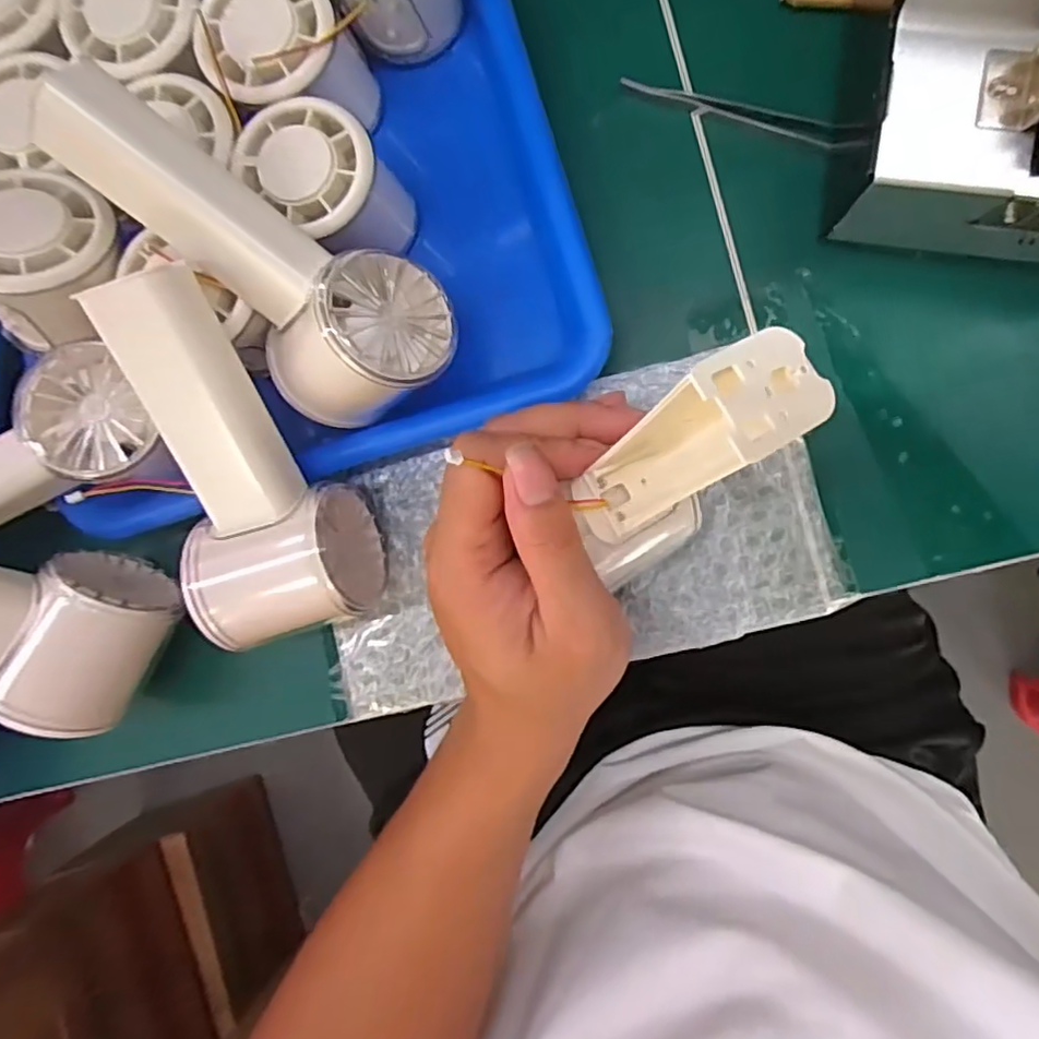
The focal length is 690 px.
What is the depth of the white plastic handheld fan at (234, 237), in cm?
25.4
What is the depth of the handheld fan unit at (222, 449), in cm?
26.5
